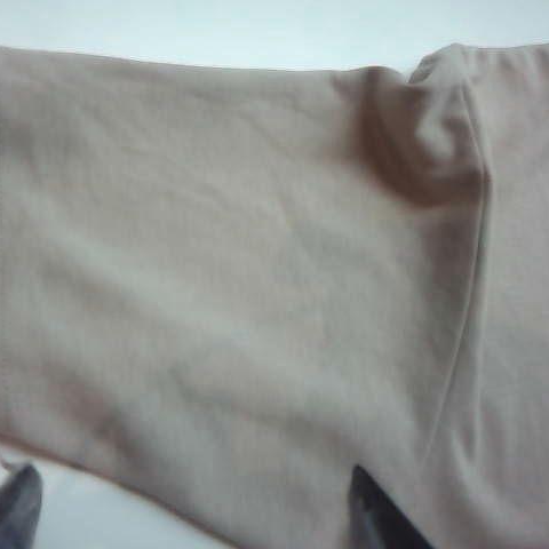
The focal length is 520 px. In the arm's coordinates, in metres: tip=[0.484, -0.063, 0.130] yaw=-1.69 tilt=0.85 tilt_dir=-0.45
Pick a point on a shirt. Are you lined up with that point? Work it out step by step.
Shirt: pixel (209, 287)
Going straight down, the gripper lands at: (123, 458)
Gap right in the picture ≈ 0.026 m
Gap up in the picture ≈ 0.060 m
Picture right, in the arm's axes = (cos(yaw), sin(yaw)) = (cos(-1.69), sin(-1.69)) = (-0.119, -0.993)
Picture up, in the arm's axes = (-sin(yaw), cos(yaw)) = (0.993, -0.119)
Move = gap right * picture right + gap up * picture up = 0.026 * (-0.119, -0.993) + 0.060 * (0.993, -0.119) = (0.056, -0.033) m
Goal = tip + move = (0.484, -0.063) + (0.056, -0.033) = (0.540, -0.096) m
Length of the move = sqrt(0.056^2 + (-0.033)^2) = 0.065 m
Lined up (within 0.02 m)? 0.065 >= 0.02, so no
